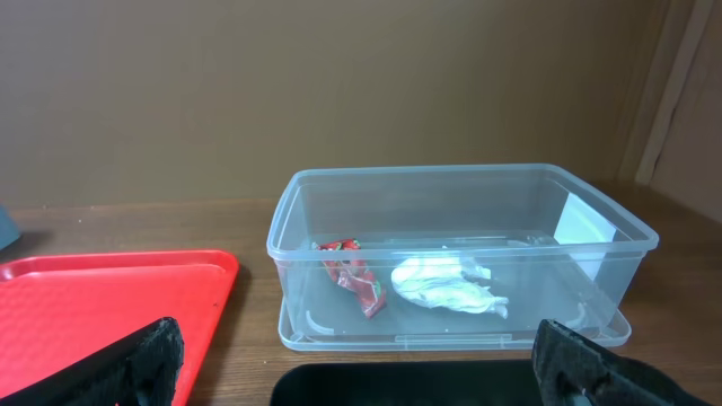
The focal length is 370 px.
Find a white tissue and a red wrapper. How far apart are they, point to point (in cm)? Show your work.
White tissue: at (434, 282), depth: about 30.6 cm
Red wrapper: at (350, 274), depth: about 29.5 cm
Difference in the image plane: about 7.1 cm
Depth difference = 30.6 - 29.5 = 1.1 cm
Straight-line distance = sqrt(difference in the image plane^2 + depth difference^2) = sqrt(7.1^2 + 1.1^2) = 7.2 cm
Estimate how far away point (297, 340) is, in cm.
33.4
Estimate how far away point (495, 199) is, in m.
0.454
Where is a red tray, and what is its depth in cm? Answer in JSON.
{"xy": [79, 299], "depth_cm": 39.7}
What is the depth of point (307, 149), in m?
0.596
